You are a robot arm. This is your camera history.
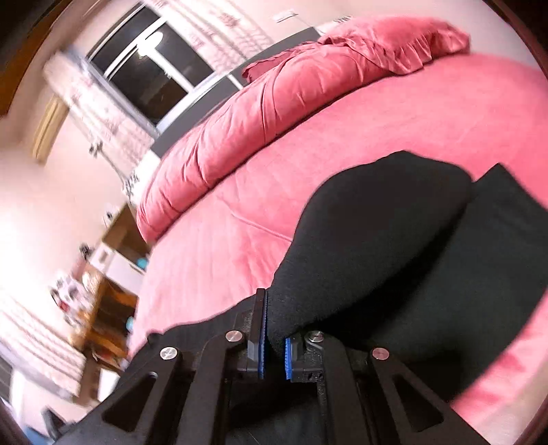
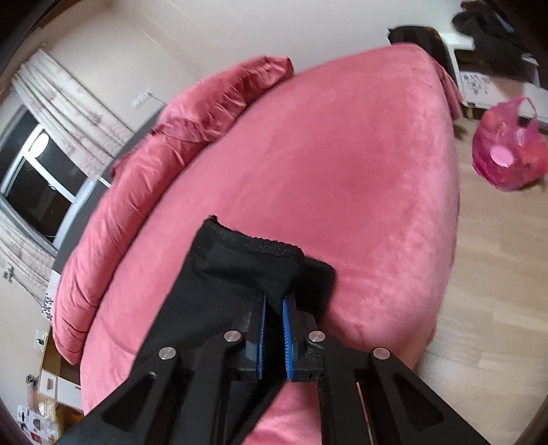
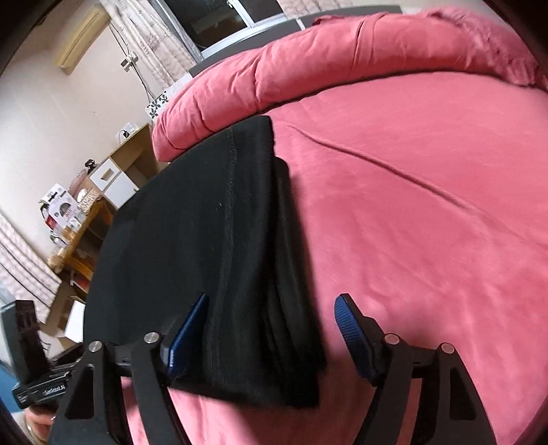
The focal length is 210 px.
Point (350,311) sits 90 millimeters from the camera.
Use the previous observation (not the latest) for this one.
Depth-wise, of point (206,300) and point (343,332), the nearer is point (343,332).
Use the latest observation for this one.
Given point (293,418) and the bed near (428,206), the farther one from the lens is the bed near (428,206).
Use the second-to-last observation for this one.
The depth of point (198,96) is 569 millimeters.
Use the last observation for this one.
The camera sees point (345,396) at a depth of 89 millimeters.
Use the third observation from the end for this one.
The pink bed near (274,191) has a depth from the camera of 424 millimeters.
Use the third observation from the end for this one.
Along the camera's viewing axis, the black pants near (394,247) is 103 millimeters out.
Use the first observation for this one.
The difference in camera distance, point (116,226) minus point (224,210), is 1203 millimeters.
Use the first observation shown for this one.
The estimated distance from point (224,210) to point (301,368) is 504 millimeters.
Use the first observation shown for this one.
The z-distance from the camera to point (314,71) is 492 millimeters.
